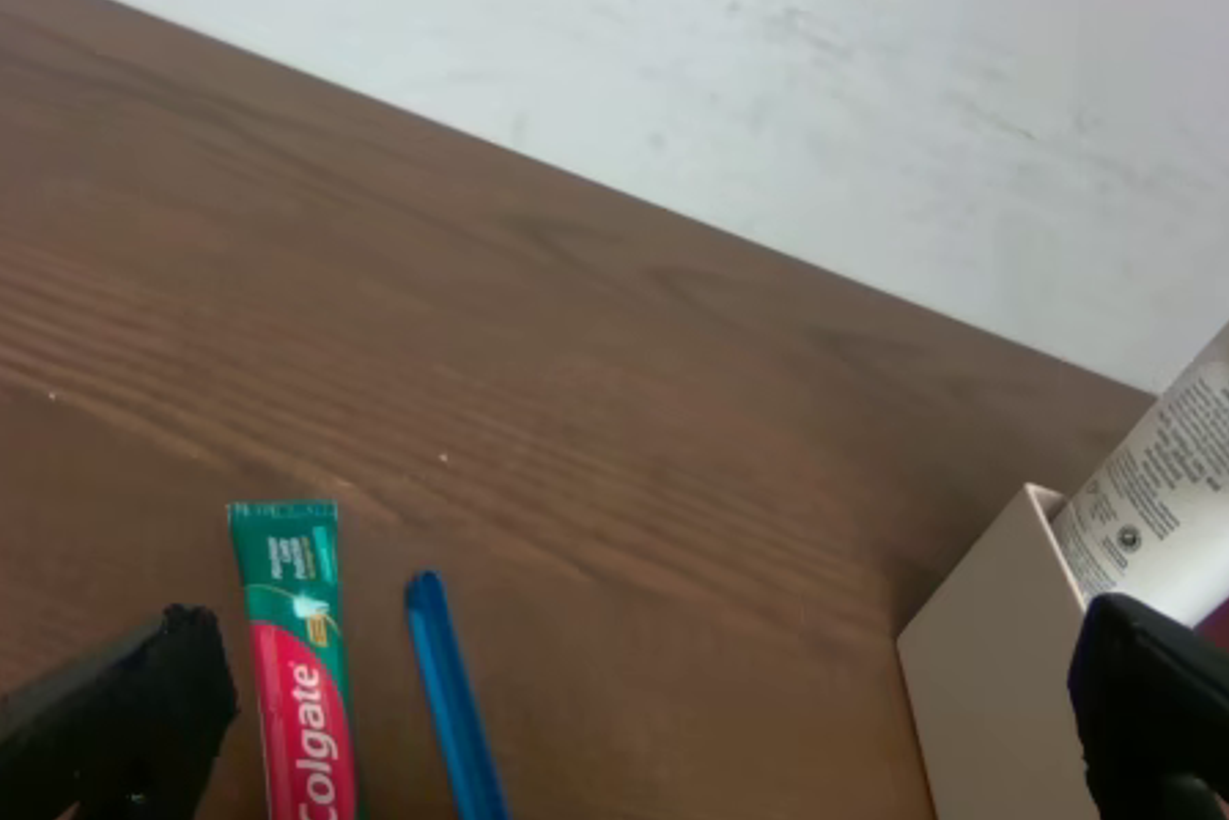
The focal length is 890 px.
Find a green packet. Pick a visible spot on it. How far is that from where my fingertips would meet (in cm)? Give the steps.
Where the fingertips would meet: pixel (621, 647), depth ≈ 9.5 cm
Green packet: pixel (283, 533), depth ≈ 28.3 cm
Forward = object depth - fingertip depth = 28.3 - 9.5 = 18.8 cm
Right of the fingertips ≈ -10.9 cm
Down from the fingertips ≈ 3.0 cm
Straight-line distance = √(forward² + right² + down²) = √(18.8² + (-10.9)² + 3.0²) = 21.9 cm
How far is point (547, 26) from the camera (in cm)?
56.8
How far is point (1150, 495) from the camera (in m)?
0.28
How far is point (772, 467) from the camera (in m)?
0.43
